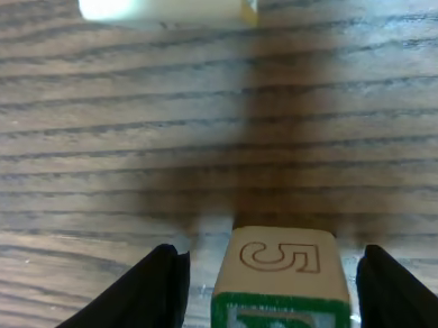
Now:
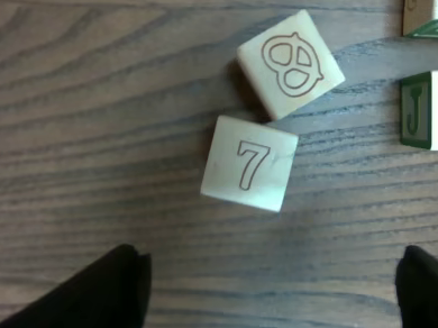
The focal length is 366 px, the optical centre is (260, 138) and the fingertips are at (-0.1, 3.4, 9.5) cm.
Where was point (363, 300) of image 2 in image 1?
[108, 266]
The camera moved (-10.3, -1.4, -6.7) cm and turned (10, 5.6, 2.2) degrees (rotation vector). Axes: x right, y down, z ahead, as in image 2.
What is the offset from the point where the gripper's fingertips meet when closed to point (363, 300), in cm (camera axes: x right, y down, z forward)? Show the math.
Match in image 1: (108, 266)
Lens distortion: small
With the camera's turn undone = (108, 266) rotated by (-10, -5.6, -2.2) degrees = (56, 360)
Parallax in x = 56 - 363 = -307 px
Pixels from centre = 56 - 260 = -204 px
Depth = (focal length * move right - pixels from centre * move ahead) / parallax = (366 * (-10.3) - (-204) * (-6.7)) / (-307) = (-3769.8 - 1366.8) / (-307) = -5136.6 / (-307) = 16.7 cm
Right of the camera = (x - centre x) * depth / focal length = (363 - 260) * 16.7 / 366 = 4.7 cm
Down from the camera = (y - centre y) * depth / focal length = (300 - 138) * 16.7 / 366 = 7.4 cm
Offset = (right, down, depth) - fingertips = (4.7, 7.4, 16.7) - (-0.1, 3.4, 9.5) = (4.8, 4.0, 7.2) cm
Between the fingers? no
